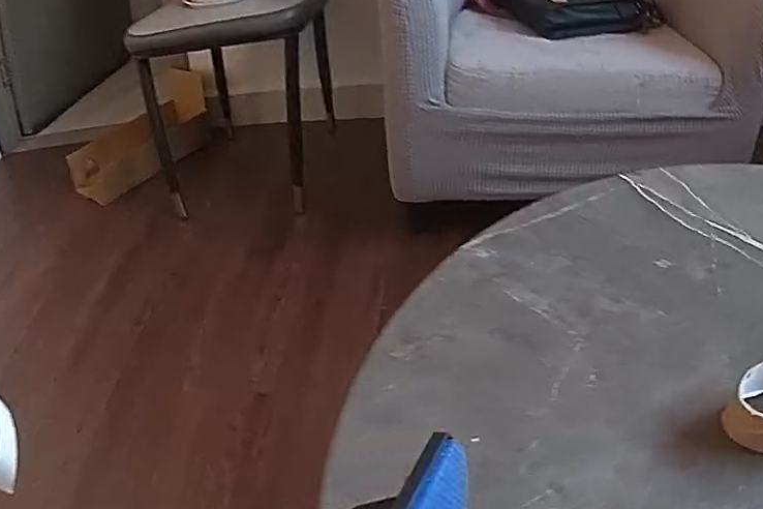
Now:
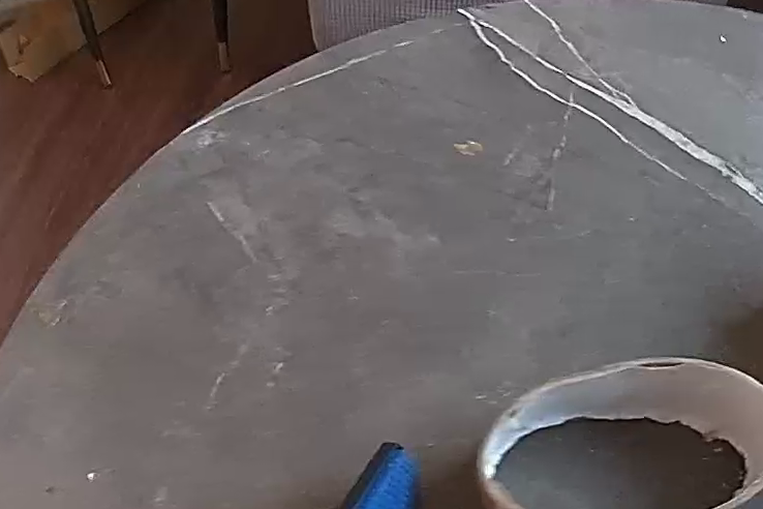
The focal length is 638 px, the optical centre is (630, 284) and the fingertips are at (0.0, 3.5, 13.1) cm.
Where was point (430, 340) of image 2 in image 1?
[676, 361]
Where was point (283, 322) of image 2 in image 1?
[587, 355]
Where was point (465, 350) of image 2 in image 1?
[697, 365]
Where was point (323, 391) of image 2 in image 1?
[624, 388]
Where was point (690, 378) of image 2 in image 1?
out of view
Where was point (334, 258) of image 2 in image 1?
[605, 322]
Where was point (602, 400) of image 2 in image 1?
out of view
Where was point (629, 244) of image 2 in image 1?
out of view
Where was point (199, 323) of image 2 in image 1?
[528, 356]
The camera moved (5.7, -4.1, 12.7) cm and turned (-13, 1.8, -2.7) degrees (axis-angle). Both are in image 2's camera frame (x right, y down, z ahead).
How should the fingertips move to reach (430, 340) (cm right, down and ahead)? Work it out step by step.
Same point in image 1: (676, 361)
Lens distortion: small
Corrected for the turn = (676, 361) rotated by (13, -1.8, 2.7) degrees = (656, 217)
Disparity in x = 656 - 430 = 226 px
Pixels from centre = 656 - 630 = 26 px
Depth = (focal length * move right - pixels from centre * move ahead) / disparity = (638 * 5.7 - 26 * 12.7) / 226 = (3636.6 - 330.2) / 226 = 3306.4 / 226 = 14.6 cm
Right of the camera ~ -4.8 cm
Down from the camera ~ 1.3 cm
From the fingertips = (right, down, depth) - fingertips = (-4.8, 1.3, 14.6) - (0.0, 3.5, 13.1) = (-4.8, -2.2, 1.5) cm
Would closing now pinch that exact spot? no
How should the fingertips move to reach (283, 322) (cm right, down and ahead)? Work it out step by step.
Same point in image 1: (587, 355)
Lens distortion: too large to triangulate
Depth ~ 13.8 cm
Right of the camera ~ -8.4 cm
Down from the camera ~ 0.9 cm
From the fingertips = (right, down, depth) - fingertips = (-8.4, 0.9, 13.8) - (0.0, 3.5, 13.1) = (-8.4, -2.6, 0.7) cm
Would closing now pinch that exact spot? no
